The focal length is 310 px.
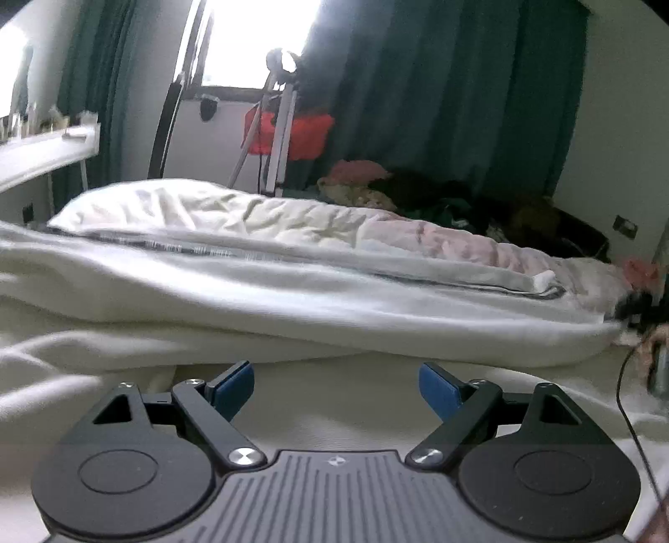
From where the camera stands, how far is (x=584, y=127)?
1341 millimetres

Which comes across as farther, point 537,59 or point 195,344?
point 537,59

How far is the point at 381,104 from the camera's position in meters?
1.363

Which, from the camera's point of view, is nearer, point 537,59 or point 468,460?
point 468,460

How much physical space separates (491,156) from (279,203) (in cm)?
151.3

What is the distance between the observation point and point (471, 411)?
0.079 m

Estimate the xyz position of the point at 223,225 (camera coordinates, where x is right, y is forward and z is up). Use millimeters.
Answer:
(-166, 430, 93)

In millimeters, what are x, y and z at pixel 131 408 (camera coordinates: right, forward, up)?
(-59, 71, -34)

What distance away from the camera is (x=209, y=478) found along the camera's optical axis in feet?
0.162

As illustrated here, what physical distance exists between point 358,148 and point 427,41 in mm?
727

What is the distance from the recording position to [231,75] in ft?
4.439

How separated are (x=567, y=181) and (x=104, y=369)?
2.295 m

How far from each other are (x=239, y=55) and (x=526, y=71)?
1.658m

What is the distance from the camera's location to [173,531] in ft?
0.115

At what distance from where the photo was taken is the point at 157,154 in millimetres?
771

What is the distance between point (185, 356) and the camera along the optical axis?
0.188m

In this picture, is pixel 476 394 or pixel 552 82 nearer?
pixel 476 394

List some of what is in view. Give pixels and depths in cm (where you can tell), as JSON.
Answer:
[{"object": "cream-white garment", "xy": [292, 309], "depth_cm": 22.3}, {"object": "tripod", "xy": [282, 133], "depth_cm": 95.5}, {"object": "white shelf", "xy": [45, 146]}]
